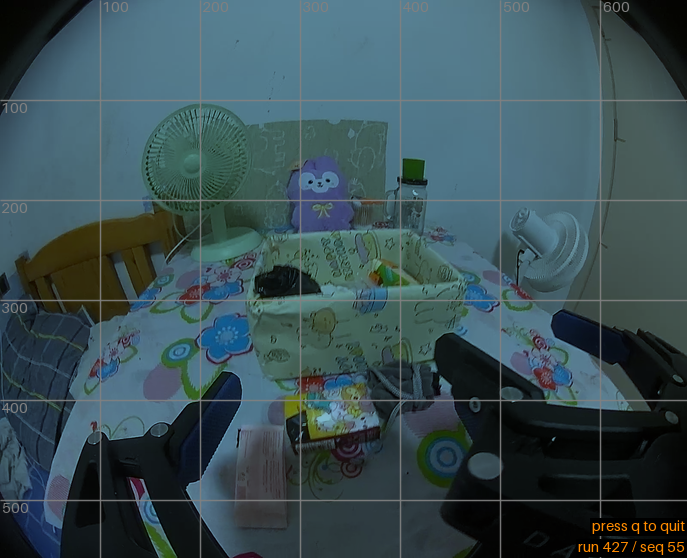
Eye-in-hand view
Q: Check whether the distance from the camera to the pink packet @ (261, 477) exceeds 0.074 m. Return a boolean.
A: true
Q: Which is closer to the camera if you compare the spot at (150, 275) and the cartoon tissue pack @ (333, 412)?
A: the cartoon tissue pack @ (333, 412)
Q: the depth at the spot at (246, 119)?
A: about 0.507 m
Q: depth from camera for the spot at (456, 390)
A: about 0.081 m
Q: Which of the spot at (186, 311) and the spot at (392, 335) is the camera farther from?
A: the spot at (186, 311)
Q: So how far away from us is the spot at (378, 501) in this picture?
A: about 0.154 m
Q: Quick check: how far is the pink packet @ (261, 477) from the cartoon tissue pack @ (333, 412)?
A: about 0.080 m
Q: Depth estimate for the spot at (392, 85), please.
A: about 0.512 m
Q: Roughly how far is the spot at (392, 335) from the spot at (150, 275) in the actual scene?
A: about 0.746 m
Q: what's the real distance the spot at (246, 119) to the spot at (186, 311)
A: about 0.488 m
